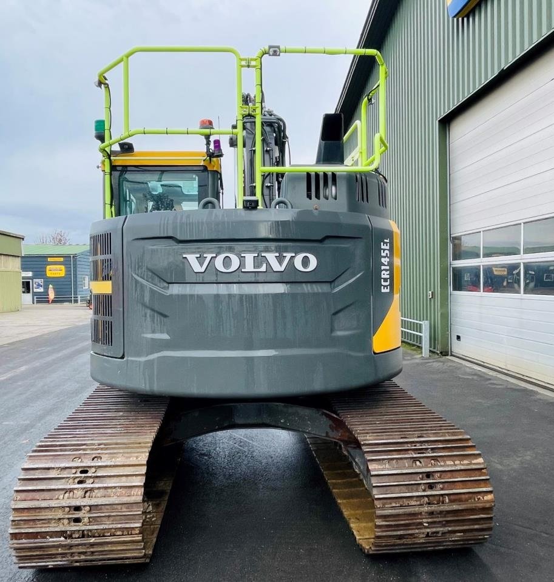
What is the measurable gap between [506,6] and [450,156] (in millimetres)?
3139

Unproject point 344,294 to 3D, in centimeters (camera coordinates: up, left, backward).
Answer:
(-2, -43, -316)

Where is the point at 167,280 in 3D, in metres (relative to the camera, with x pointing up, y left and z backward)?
(0.07, 0.68, -3.06)

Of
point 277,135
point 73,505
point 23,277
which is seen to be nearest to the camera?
point 73,505

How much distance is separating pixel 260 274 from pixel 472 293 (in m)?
7.94

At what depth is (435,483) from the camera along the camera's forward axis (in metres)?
2.86

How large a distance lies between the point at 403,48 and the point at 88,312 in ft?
79.4

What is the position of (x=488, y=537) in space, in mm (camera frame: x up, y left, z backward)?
(-1490, -1277, -3002)

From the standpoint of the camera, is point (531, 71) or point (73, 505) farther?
point (531, 71)

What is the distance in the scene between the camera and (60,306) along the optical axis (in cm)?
3962

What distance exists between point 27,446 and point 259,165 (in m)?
4.26

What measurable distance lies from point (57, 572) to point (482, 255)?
28.3 ft

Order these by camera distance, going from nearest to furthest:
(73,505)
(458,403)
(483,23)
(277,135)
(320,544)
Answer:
(73,505) < (320,544) < (277,135) < (458,403) < (483,23)

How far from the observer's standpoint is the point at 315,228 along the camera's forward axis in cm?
307

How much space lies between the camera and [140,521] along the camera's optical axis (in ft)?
8.95

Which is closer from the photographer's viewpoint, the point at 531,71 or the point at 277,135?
the point at 277,135

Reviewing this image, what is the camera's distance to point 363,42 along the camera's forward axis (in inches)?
599

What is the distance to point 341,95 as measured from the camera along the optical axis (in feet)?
60.7

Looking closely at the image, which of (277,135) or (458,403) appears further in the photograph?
(458,403)

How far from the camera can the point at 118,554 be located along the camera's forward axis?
2.78m

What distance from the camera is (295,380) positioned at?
9.99 feet

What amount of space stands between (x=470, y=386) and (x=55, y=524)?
6.90 meters

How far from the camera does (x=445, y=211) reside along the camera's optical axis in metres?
10.8
